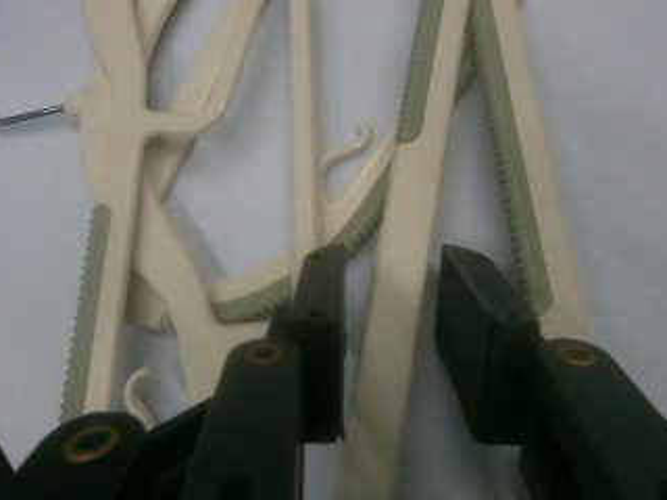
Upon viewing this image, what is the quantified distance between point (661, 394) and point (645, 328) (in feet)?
0.048

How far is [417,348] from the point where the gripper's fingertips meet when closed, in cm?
2.4

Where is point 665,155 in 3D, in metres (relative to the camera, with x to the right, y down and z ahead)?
(0.085, -0.024, 0.111)

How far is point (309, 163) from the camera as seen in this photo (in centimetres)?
12.5

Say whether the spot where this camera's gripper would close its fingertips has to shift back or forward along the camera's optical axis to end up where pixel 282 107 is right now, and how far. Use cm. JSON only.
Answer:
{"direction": "forward", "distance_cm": 2.3}

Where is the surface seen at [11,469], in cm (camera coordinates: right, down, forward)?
(-8.2, 5.6, 11.8)

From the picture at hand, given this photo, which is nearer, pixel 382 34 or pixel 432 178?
pixel 432 178

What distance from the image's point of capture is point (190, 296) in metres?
0.120

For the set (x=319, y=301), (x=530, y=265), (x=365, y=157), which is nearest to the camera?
(x=319, y=301)

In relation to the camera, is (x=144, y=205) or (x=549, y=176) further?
(x=144, y=205)

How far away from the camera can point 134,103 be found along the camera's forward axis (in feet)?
0.450

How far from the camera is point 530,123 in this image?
0.112m

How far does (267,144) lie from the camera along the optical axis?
0.132 m

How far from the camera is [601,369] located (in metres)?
0.061

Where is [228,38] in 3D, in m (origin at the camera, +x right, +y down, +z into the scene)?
(-0.033, -0.067, 0.145)

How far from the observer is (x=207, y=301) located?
0.119 m

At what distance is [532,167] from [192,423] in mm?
92

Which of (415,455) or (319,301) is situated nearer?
(319,301)

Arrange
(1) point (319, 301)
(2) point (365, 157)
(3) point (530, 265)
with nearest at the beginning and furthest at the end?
(1) point (319, 301), (3) point (530, 265), (2) point (365, 157)

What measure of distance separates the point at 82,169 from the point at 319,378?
0.109 metres

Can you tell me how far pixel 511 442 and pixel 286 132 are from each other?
0.324ft

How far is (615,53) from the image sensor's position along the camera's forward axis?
0.122 meters

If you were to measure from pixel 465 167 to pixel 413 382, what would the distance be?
57 mm

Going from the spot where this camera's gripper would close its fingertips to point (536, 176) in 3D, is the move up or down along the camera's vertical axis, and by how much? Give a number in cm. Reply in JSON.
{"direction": "up", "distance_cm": 2.4}

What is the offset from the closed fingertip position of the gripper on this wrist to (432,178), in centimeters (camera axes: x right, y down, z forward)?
(1.2, -2.5, 0.2)

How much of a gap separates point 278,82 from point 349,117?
0.085 ft

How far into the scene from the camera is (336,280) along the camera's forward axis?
0.083m
